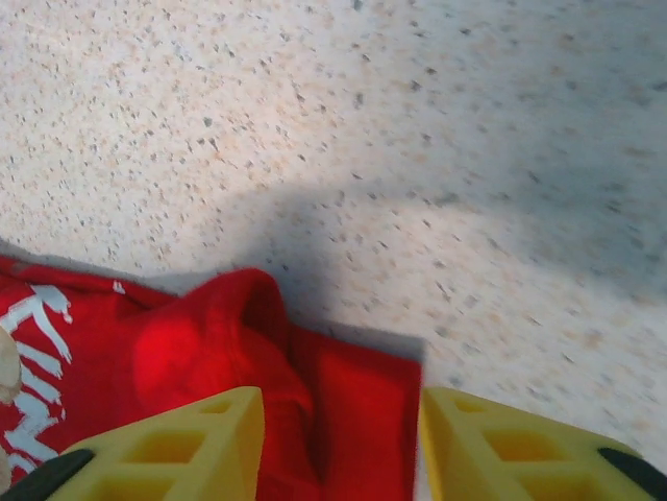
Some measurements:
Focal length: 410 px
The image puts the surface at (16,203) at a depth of 26.0 cm.
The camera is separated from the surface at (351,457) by 14.7 cm.
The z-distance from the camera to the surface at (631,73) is 10.6 cm.
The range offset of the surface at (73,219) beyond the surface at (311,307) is 7.0 cm.
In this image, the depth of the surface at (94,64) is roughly 20.8 cm.
